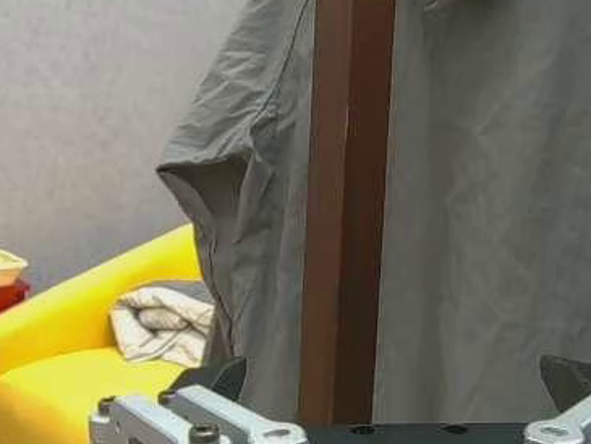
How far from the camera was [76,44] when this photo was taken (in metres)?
2.023

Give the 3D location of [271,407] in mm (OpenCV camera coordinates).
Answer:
(-20, 160, 555)

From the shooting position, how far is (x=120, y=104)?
2152mm

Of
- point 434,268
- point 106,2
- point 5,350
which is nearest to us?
point 434,268

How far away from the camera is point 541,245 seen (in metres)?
0.357

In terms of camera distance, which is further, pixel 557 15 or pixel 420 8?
pixel 420 8

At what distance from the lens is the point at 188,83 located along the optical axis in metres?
2.322

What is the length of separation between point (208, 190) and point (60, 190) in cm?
160.7

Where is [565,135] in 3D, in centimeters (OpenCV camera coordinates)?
(15.3, -4.9, 34.8)

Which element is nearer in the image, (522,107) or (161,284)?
(522,107)

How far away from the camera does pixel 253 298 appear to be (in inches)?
22.61

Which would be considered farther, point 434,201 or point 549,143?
point 434,201

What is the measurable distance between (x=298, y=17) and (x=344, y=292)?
281mm

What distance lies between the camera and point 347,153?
15.21 inches

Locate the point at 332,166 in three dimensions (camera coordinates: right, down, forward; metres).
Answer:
(0.024, -0.035, 0.395)

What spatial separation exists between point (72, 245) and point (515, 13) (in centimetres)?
192.7

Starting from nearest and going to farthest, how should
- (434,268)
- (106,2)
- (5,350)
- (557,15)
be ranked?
(557,15)
(434,268)
(5,350)
(106,2)

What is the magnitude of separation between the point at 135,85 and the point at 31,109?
0.355 m

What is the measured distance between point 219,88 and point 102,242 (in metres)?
1.697

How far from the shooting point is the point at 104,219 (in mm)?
2164

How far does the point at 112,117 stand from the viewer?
2.140 m

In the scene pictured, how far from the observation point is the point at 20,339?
1.652 meters

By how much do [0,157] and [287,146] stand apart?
5.212ft
